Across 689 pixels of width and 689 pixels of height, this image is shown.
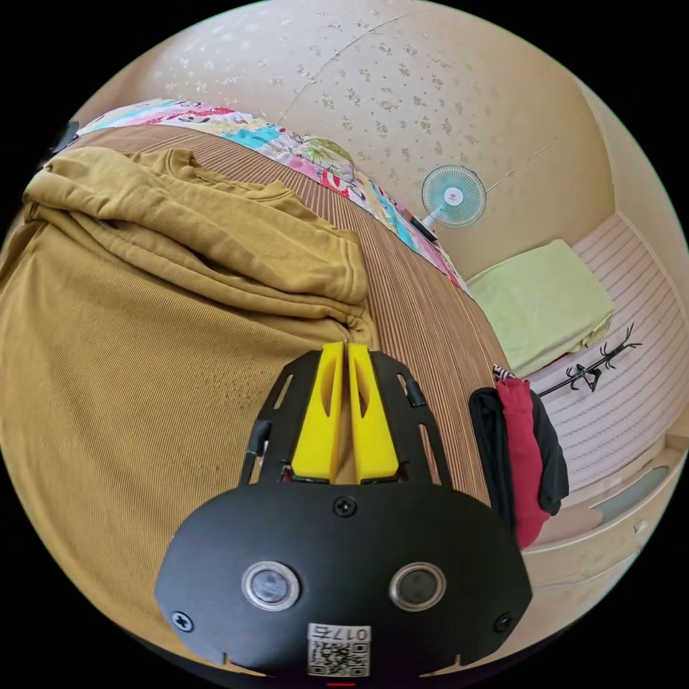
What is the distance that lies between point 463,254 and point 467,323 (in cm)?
177.6

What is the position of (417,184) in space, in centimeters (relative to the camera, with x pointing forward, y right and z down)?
(124.3, 59.2, -135.7)

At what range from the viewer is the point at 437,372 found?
14.25 inches

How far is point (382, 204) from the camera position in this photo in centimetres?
95.0

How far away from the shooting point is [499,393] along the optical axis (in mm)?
352

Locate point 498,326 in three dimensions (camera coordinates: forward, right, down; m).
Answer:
(2.037, 1.886, -0.315)

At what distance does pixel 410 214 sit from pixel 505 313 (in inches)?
66.71

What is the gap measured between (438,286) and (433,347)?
0.42 m

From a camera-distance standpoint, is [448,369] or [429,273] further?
[429,273]

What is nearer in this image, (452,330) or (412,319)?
(412,319)

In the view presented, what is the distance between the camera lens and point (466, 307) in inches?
33.96

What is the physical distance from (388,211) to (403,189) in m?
0.68

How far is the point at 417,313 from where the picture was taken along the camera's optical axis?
0.42 metres

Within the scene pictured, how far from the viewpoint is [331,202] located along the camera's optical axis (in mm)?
467

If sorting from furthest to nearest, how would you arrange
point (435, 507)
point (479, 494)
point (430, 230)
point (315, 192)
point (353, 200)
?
point (430, 230), point (353, 200), point (315, 192), point (479, 494), point (435, 507)

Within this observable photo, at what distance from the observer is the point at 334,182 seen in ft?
2.17

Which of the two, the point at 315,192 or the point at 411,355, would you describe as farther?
the point at 315,192

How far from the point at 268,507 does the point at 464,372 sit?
1.812 feet

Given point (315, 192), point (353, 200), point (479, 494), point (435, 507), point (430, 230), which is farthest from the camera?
point (430, 230)

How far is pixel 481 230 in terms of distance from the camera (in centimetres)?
161.1

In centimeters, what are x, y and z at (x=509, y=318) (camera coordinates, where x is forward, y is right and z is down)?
(197.1, 202.7, -41.3)

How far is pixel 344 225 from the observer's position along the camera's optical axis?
1.412 ft

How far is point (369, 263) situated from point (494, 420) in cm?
44.5
